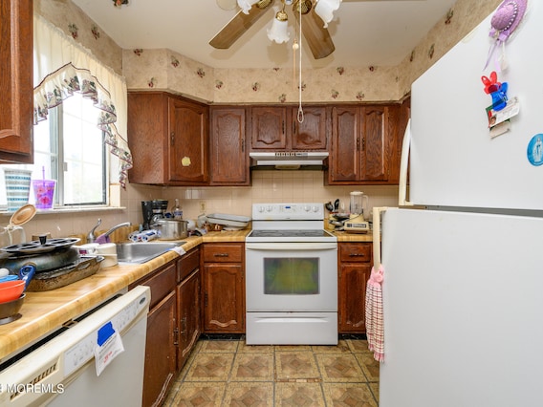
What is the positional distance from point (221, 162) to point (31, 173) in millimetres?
1395

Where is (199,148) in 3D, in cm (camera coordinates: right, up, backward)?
(-66, 51, -230)

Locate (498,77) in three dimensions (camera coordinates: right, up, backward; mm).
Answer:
(523, 290, -567)

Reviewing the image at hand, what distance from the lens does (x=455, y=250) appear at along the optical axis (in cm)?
65

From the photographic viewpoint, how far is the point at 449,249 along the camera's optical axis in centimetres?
67

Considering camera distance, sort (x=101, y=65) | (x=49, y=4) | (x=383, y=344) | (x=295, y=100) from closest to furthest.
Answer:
1. (x=383, y=344)
2. (x=49, y=4)
3. (x=101, y=65)
4. (x=295, y=100)

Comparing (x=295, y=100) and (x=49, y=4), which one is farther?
(x=295, y=100)

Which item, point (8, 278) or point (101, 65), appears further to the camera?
point (101, 65)

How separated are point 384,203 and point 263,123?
1.51 meters

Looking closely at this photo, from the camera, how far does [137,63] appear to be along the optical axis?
205cm

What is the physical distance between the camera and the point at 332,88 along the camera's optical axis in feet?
7.60

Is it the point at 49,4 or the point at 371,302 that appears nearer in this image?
the point at 371,302

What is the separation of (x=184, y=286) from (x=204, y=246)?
1.37ft

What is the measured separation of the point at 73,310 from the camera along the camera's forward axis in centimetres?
74

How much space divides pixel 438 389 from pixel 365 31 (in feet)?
6.95

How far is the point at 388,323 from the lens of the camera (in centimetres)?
104

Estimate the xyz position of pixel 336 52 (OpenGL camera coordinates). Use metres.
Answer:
(0.55, 1.27, -2.08)

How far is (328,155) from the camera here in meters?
2.34

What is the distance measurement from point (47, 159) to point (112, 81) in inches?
28.4

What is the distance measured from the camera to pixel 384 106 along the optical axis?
2.33 m

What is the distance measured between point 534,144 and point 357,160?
1.93 metres

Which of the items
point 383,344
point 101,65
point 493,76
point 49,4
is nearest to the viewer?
point 493,76

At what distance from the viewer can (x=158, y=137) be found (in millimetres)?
2062
